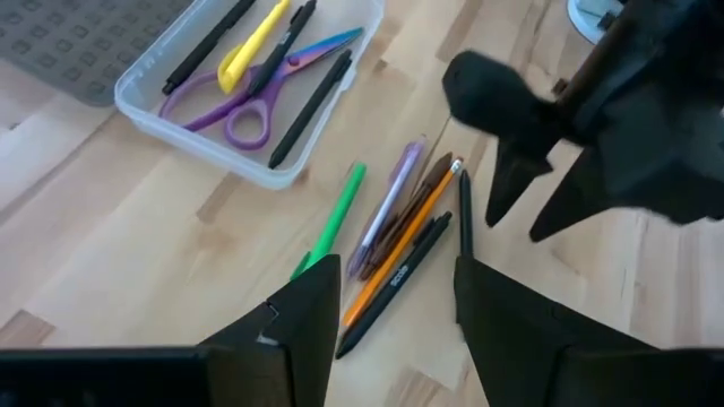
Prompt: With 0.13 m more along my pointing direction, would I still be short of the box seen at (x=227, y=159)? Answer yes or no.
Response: yes

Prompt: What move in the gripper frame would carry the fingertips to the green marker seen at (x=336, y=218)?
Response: 0.034 m to the left / 0.053 m down / 0.178 m forward

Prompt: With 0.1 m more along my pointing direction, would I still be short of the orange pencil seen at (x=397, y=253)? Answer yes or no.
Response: yes

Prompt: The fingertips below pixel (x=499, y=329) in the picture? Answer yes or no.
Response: no

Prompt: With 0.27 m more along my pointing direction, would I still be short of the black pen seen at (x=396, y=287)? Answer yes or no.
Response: no

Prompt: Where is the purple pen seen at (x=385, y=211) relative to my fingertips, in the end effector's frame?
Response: 0.006 m to the right / 0.054 m down / 0.196 m forward

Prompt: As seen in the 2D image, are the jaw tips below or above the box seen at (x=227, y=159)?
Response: below

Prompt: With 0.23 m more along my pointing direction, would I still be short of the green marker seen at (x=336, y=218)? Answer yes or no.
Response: no

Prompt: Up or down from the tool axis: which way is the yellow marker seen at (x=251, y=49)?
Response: up

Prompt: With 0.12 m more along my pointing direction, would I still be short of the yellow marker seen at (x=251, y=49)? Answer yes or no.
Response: yes

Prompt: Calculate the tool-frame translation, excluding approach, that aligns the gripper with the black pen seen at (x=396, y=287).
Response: 0.014 m to the right / 0.101 m down

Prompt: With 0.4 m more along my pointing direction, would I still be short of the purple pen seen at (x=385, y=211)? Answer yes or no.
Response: no

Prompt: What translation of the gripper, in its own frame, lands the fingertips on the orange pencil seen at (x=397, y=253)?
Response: 0.016 m to the right / 0.081 m down / 0.172 m forward

